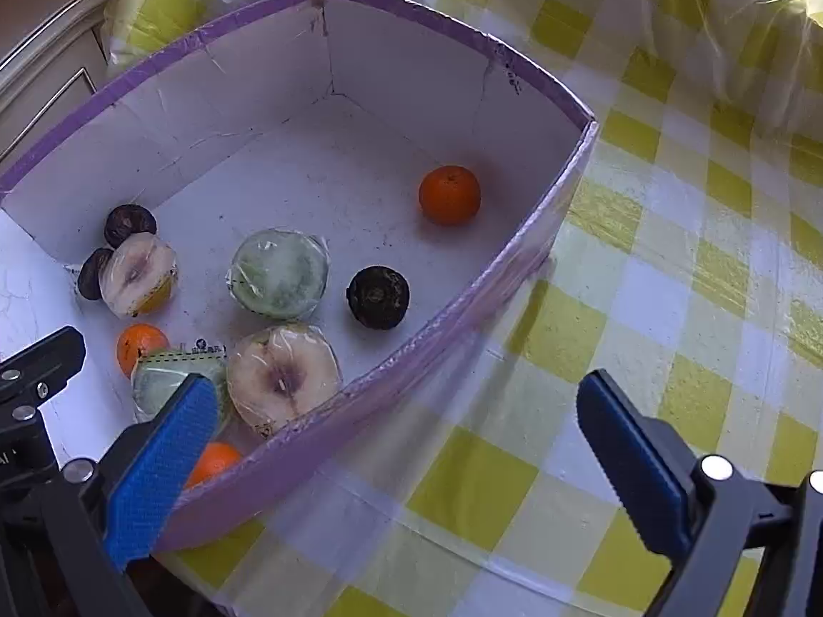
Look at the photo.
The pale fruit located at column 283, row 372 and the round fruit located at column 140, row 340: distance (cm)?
10.0 cm
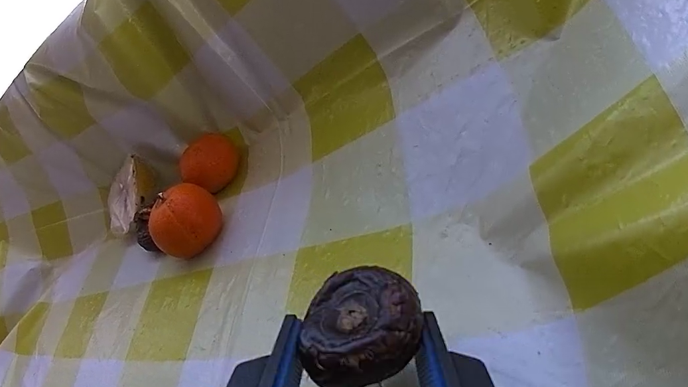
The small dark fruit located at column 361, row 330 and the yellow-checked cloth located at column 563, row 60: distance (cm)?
12.3 cm
